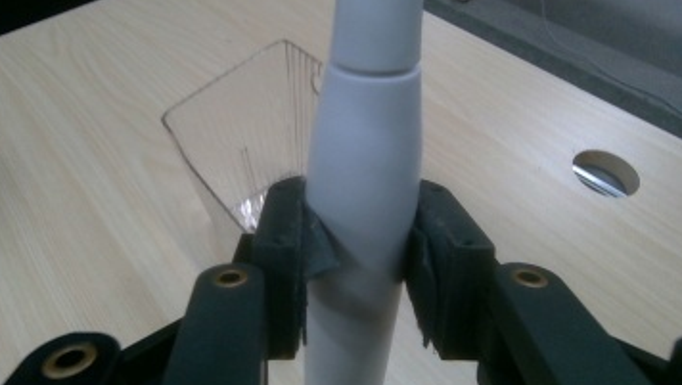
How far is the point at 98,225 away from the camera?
0.301 metres

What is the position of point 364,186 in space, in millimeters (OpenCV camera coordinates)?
(4, -1, 82)

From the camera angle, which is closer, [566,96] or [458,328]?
[458,328]

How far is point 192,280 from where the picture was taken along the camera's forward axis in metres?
0.278

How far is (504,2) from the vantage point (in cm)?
149.3

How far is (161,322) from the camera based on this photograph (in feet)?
0.853

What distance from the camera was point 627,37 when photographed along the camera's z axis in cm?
138.1

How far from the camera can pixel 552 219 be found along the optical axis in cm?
31.6

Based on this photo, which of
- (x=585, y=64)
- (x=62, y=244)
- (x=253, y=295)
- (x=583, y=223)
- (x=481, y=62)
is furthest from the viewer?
(x=585, y=64)

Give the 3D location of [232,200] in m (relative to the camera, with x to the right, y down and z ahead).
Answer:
(-0.081, 0.006, 0.306)

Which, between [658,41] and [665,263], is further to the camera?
[658,41]

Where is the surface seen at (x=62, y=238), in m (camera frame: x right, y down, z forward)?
(-0.205, 0.034, 0.293)

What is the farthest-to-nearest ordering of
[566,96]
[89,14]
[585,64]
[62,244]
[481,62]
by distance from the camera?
[585,64] → [89,14] → [481,62] → [566,96] → [62,244]

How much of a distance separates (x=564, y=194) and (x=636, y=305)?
0.293ft

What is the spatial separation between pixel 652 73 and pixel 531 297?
1550mm

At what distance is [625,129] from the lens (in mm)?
374

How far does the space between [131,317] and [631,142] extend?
1.350 ft

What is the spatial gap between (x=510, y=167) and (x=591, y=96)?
12.9 cm

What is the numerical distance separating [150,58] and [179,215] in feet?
0.687

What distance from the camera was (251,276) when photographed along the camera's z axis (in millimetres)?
69

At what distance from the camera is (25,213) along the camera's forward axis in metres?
0.304

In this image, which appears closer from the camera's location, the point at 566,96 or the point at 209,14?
the point at 566,96

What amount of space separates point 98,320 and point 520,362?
0.901 ft
